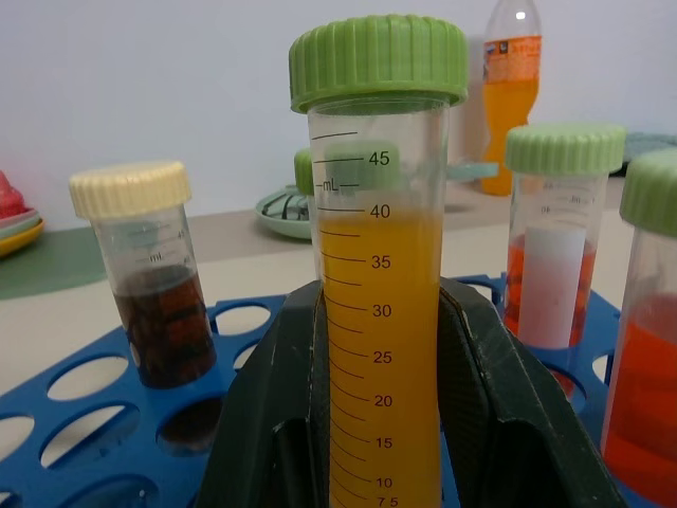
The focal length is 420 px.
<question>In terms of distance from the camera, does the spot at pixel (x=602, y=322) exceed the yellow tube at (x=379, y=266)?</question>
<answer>Yep</answer>
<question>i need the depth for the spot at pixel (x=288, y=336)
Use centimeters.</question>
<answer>7.3</answer>
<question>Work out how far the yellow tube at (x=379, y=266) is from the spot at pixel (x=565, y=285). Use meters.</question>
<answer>0.097</answer>
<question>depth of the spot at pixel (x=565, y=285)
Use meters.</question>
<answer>0.145</answer>
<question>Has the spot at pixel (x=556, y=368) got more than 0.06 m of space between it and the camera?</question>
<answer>Yep</answer>
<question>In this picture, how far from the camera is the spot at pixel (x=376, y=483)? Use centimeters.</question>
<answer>9.2</answer>
